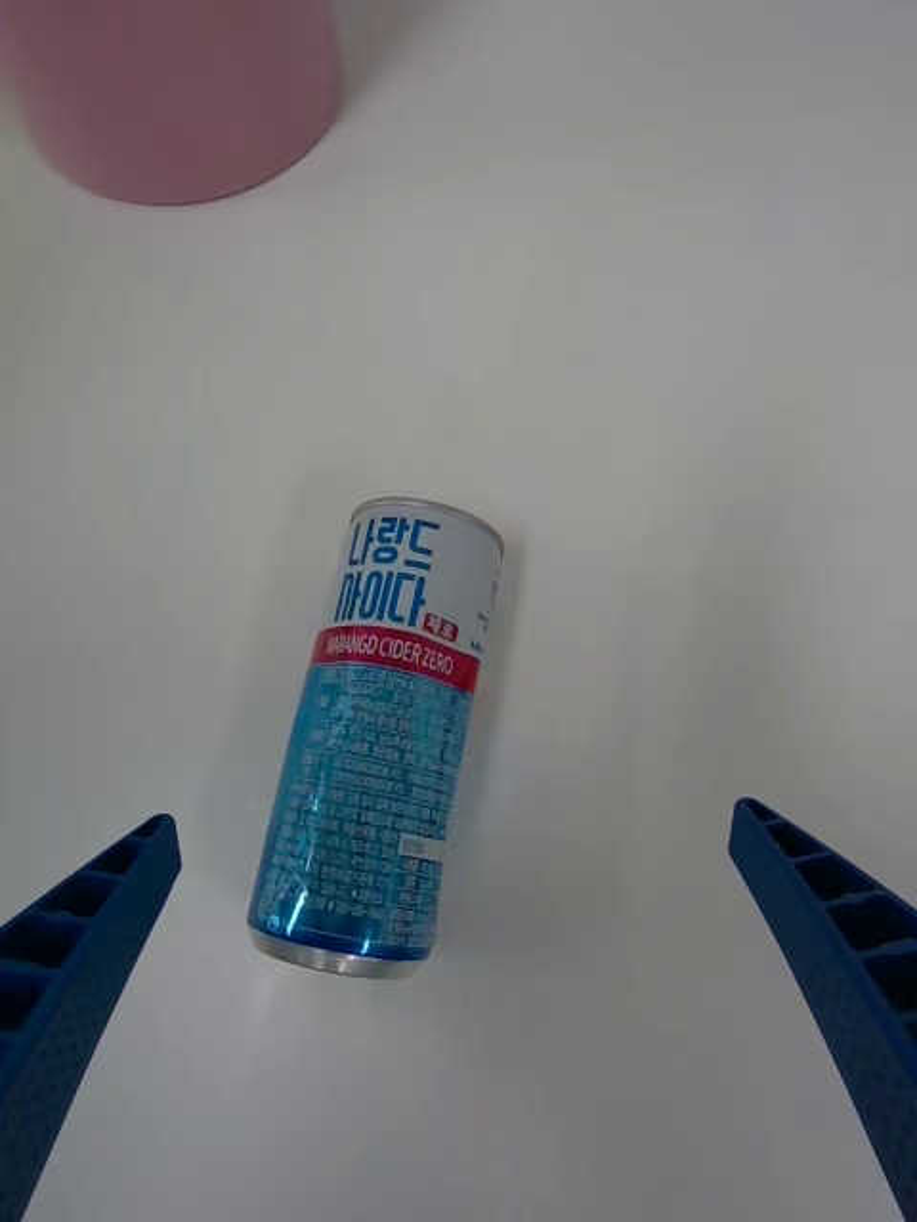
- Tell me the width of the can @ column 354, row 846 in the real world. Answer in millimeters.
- About 51 millimeters, judging by the image.
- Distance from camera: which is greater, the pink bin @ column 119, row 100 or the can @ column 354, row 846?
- The pink bin lies farther out.
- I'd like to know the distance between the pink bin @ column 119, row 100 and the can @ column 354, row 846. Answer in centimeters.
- Around 29.3 centimeters, point to point.
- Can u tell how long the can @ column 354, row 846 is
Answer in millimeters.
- About 134 millimeters.
